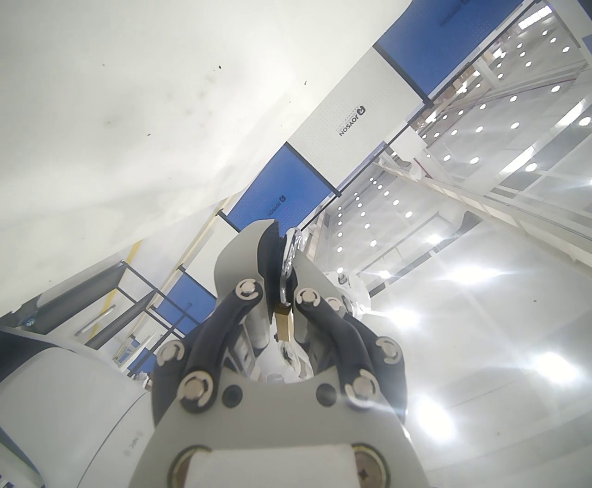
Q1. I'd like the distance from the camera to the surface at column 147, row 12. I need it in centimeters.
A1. Its depth is about 9.2 centimeters.

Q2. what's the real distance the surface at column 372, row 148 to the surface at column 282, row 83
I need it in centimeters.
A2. ~288.2 centimeters

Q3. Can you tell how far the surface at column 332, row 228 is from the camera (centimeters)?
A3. That's 704.3 centimeters.

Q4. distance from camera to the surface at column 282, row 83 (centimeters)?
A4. The depth is 27.8 centimeters.

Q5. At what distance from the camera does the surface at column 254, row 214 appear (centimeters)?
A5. Depth: 355.0 centimeters.

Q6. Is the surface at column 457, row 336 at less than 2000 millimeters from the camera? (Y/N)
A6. N

